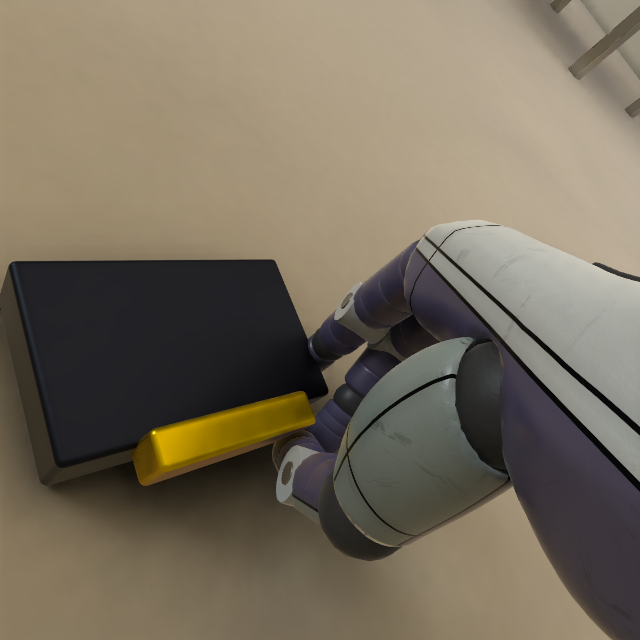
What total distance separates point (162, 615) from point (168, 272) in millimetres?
103

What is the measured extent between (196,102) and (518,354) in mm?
234

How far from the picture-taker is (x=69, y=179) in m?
0.185

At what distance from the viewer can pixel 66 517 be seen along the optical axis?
0.134m

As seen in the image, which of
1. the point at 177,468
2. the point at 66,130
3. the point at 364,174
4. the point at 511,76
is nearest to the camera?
the point at 177,468

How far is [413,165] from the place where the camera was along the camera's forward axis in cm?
37.6

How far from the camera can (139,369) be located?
0.468 ft

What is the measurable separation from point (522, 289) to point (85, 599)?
0.131 m

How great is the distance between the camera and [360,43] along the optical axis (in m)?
0.429

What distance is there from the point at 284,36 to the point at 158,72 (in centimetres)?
13.9

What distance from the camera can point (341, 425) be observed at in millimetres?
175

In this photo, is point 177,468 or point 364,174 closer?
point 177,468

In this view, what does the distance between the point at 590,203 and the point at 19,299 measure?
706 millimetres

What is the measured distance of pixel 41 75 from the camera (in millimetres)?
200

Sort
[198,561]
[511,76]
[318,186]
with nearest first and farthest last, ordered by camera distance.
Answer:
[198,561] → [318,186] → [511,76]

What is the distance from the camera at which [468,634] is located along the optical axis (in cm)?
19.7

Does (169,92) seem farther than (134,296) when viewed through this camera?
Yes

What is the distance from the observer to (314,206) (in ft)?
0.894

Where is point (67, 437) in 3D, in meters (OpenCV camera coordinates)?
(-0.063, 0.030, 0.123)

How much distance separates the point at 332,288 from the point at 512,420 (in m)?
0.182

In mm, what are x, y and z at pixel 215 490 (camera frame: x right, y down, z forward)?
(-35, 57, 162)

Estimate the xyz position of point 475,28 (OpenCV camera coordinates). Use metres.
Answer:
(0.235, -0.441, 0.741)

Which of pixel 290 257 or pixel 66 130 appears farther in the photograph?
pixel 290 257
